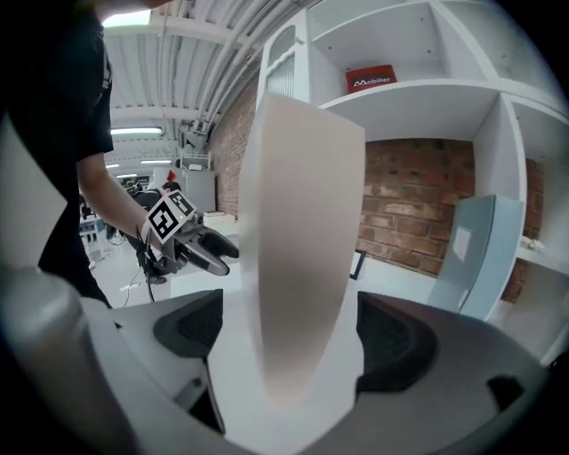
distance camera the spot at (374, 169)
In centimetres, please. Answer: 45.2 cm
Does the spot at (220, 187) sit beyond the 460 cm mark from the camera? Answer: no
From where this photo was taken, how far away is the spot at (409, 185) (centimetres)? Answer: 36.6 cm
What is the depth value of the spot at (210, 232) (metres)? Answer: 0.293 m
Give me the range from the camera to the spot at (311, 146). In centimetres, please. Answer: 4.0 cm
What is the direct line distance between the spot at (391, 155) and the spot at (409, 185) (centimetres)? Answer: 13.1 cm
